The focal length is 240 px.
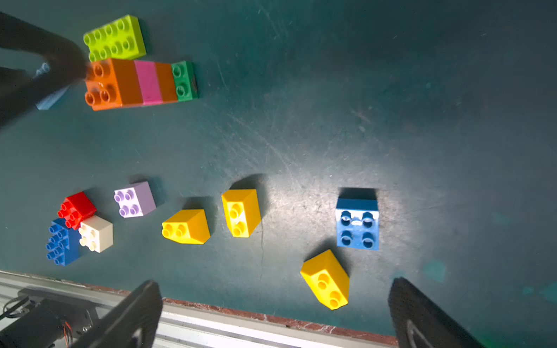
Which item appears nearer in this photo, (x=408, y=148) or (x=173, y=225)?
(x=408, y=148)

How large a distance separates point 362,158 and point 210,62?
0.15 m

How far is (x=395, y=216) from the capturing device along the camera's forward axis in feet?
0.65

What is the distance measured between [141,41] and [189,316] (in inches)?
12.10

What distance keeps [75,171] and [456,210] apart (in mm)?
426

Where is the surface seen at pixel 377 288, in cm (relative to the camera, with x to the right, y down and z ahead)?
(8.8, 9.5, 22.1)

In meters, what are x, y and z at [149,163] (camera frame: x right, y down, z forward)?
(-0.148, -0.012, 0.265)

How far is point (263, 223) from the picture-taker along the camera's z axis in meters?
0.24

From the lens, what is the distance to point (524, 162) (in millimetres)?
164

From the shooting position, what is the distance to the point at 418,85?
169mm

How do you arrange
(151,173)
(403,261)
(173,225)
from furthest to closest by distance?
(151,173) → (173,225) → (403,261)

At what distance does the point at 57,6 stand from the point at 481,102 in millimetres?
412

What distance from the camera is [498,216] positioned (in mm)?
177

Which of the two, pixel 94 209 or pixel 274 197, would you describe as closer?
pixel 274 197

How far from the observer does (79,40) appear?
0.814ft

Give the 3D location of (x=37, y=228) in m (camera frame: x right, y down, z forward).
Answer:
(-0.394, 0.083, 0.377)

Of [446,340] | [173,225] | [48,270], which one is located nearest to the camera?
[446,340]

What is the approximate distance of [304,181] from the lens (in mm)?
214

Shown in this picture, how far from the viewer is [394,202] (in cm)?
19.6

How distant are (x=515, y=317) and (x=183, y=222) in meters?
0.28

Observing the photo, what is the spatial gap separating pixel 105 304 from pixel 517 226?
0.50 m

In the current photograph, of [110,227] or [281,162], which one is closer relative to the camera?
[281,162]

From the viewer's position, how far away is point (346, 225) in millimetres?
194
